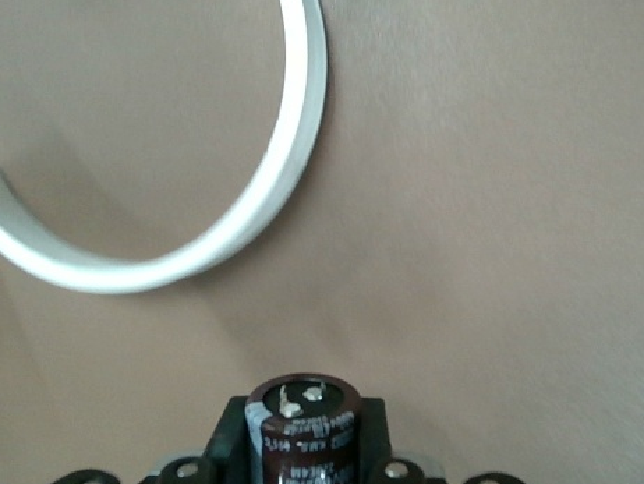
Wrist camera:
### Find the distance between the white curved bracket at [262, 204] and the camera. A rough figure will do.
Approximately 18 centimetres.

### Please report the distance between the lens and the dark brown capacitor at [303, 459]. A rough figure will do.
Approximately 13 centimetres.

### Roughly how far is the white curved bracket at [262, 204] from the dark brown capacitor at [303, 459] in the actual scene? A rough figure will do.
Approximately 9 centimetres.

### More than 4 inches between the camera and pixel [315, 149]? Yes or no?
Yes.

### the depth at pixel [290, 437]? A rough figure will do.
Approximately 13 centimetres.

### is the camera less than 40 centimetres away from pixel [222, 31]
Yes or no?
Yes.

